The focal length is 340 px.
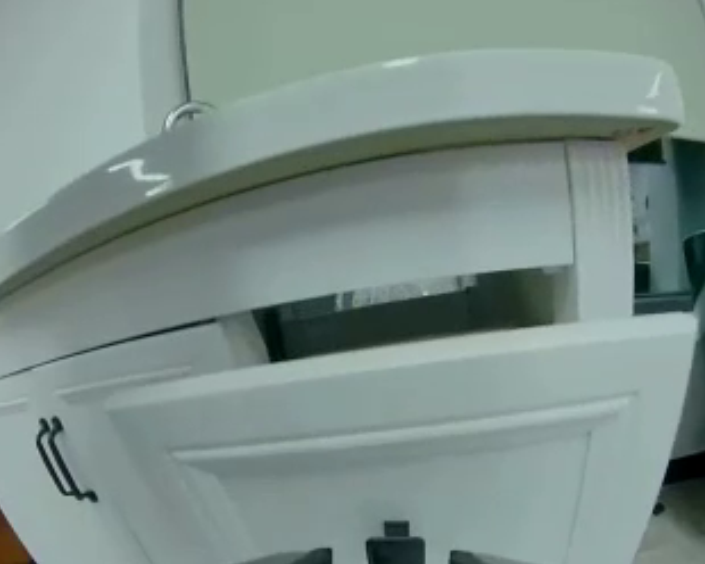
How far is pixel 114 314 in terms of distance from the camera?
311 mm

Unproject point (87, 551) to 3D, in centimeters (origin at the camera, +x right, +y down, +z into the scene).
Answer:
(-46.1, 40.2, 38.0)

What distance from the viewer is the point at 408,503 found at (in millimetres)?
142

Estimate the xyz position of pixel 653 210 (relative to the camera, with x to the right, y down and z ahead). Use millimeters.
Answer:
(1245, -389, 1197)

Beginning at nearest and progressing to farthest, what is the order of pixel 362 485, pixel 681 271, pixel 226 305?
pixel 362 485, pixel 226 305, pixel 681 271

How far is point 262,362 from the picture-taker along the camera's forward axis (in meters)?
0.334

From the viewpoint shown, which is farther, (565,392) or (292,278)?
(292,278)

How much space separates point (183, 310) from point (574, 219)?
1.076 feet

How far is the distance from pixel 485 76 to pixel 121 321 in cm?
36.0

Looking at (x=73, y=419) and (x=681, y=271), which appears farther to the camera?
(x=681, y=271)

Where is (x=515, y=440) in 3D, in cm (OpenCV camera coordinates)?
(7.1, 6.6, 12.8)

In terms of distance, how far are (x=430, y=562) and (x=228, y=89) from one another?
1176 millimetres

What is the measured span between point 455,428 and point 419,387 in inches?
0.99

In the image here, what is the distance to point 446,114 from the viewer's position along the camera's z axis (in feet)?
0.696

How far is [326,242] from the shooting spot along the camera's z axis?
0.271 meters

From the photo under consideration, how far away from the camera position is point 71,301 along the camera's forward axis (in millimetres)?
318

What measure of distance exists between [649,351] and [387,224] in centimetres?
19.0

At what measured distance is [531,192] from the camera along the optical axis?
0.242 m

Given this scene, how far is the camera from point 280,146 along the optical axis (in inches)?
9.11

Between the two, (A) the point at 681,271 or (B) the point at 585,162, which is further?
(A) the point at 681,271

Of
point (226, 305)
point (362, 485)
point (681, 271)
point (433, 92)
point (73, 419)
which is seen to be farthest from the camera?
point (681, 271)

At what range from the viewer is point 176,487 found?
16.0cm

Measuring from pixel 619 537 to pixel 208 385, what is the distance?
24.4 centimetres
